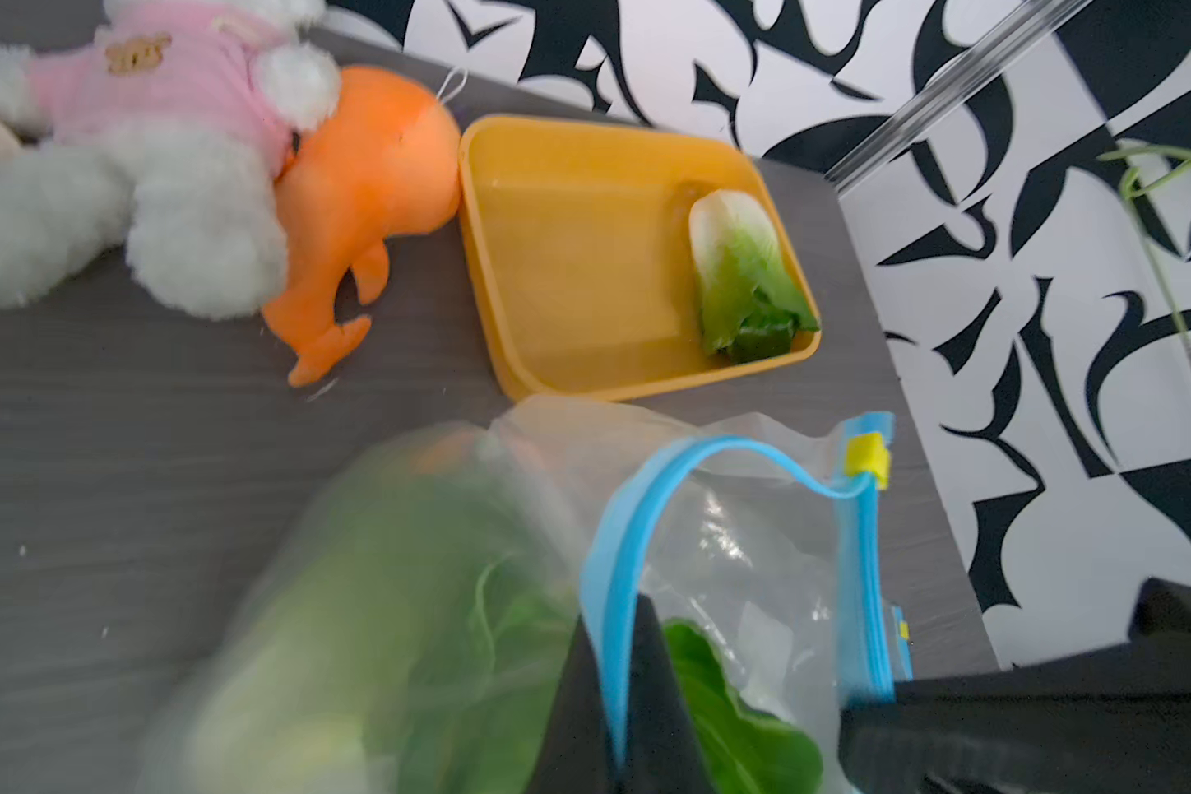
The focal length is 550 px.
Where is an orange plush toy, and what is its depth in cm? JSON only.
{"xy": [370, 183], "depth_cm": 37.8}
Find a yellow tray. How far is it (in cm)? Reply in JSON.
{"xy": [578, 197], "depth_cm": 56.5}
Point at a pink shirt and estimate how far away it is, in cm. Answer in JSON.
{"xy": [167, 62], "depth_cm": 32.5}
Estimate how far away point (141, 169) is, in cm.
31.5
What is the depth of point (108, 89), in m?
0.314
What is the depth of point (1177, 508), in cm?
52.9
